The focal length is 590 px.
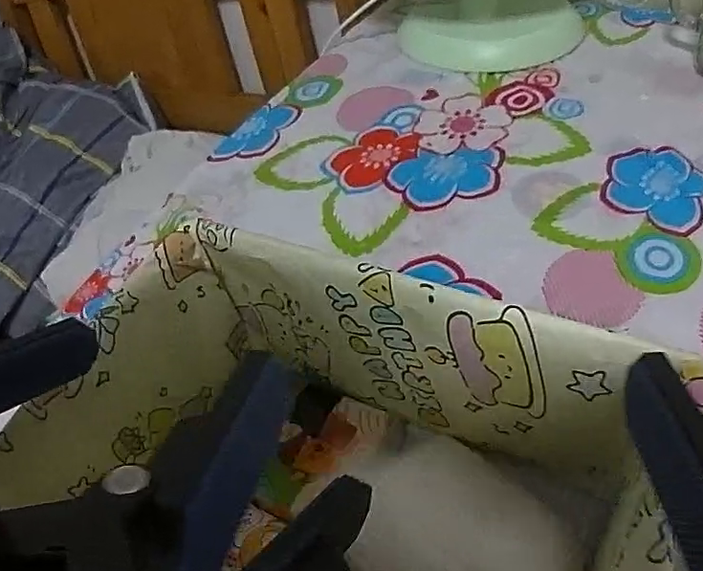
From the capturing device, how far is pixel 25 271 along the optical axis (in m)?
0.771

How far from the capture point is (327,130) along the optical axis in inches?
17.25

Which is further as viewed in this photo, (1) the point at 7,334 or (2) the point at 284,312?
(1) the point at 7,334

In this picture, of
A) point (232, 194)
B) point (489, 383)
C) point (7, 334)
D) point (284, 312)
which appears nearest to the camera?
point (489, 383)

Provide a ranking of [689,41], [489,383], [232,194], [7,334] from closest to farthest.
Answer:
[489,383] → [232,194] → [689,41] → [7,334]

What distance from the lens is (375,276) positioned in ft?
0.624

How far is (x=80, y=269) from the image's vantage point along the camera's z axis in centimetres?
51.7

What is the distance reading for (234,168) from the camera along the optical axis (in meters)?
0.428

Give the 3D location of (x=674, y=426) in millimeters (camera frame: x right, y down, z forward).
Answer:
(49, 24, 81)

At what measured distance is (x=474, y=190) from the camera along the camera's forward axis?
35.8 centimetres

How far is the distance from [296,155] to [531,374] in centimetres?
29.2

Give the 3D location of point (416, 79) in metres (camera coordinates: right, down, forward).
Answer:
(0.051, -0.169, 0.464)

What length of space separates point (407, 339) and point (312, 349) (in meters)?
0.051

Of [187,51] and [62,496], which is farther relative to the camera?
[187,51]

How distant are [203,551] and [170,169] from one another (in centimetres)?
58.6

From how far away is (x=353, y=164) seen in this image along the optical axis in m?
0.402

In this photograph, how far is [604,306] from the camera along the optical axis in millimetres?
279

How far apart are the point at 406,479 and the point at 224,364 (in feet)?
0.324

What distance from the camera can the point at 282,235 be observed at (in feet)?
1.200

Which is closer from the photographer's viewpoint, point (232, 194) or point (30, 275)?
point (232, 194)

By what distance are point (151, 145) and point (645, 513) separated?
68.3 cm

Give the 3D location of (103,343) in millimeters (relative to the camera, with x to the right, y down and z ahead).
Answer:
(-91, 23, 203)

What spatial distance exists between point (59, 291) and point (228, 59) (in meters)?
0.474
